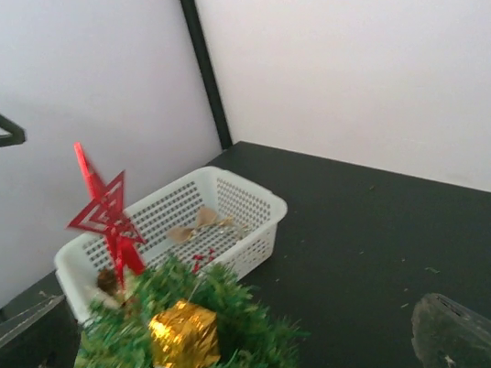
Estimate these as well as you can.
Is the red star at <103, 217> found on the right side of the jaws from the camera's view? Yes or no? no
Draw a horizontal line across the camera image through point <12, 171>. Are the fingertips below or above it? below
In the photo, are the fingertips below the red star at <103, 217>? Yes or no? yes
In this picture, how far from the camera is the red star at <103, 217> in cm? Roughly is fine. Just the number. 23
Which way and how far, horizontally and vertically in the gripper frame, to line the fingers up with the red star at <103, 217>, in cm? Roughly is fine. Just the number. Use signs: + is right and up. [-9, -4]
